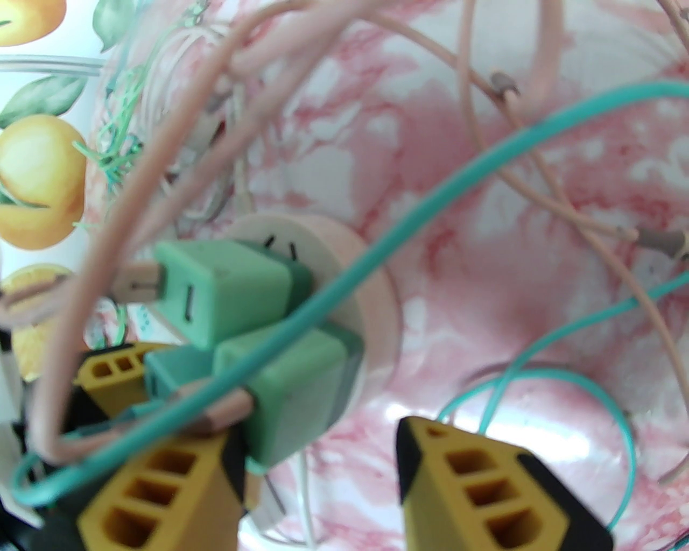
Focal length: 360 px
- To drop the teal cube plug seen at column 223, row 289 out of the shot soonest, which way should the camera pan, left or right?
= right
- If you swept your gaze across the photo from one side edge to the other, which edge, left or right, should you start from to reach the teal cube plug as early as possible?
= left
